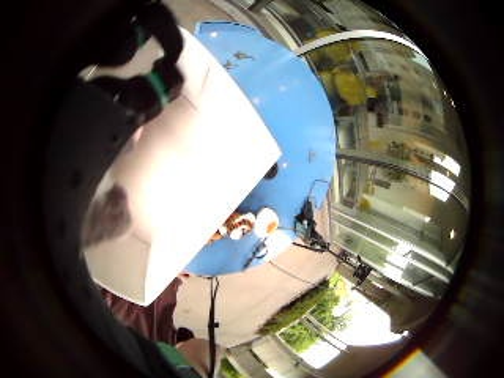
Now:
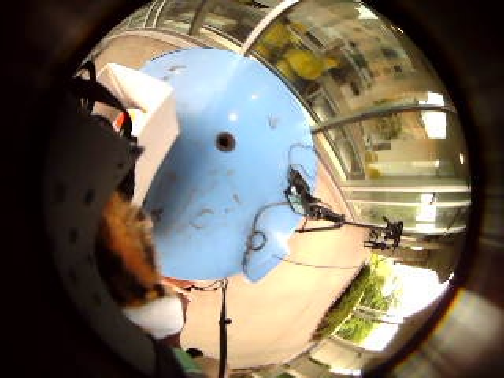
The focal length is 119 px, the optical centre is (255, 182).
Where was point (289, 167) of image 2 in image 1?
[306, 198]
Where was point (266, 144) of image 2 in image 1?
[299, 175]
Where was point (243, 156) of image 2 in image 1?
[278, 183]
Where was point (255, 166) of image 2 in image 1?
[284, 193]
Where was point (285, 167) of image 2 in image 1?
[303, 197]
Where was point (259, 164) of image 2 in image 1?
[287, 192]
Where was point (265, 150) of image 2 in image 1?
[295, 181]
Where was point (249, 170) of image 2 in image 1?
[278, 197]
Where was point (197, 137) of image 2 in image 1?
hidden
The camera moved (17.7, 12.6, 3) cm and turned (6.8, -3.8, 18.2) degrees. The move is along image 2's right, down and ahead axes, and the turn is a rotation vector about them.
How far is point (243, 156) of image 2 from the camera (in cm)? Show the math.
In image 1: (278, 183)
Lens distortion: small
Without the rotation = (278, 183) rotated by (-6.8, 3.8, -18.2) degrees = (288, 188)
Shift in x = 288 - 243 = 45 px
Pixels from centre = 288 - 255 = 33 px
Depth = (focal length × move right - pixels from centre × move ahead) / shift = (119 × 17.7 - 33 × 3) / 45 = (2106.3 - 99) / 45 = 2007.3 / 45 = 44.6 cm
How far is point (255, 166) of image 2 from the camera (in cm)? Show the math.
In image 1: (284, 193)
Lens distortion: small
Without the rotation = (284, 193) rotated by (-6.8, 3.8, -18.2) degrees = (297, 196)
Shift in x = 297 - 255 = 42 px
Pixels from centre = 297 - 255 = 42 px
Depth = (focal length × move right - pixels from centre × move ahead) / shift = (119 × 17.7 - 42 × 3) / 42 = (2106.3 - 126) / 42 = 1980.3 / 42 = 47.1 cm
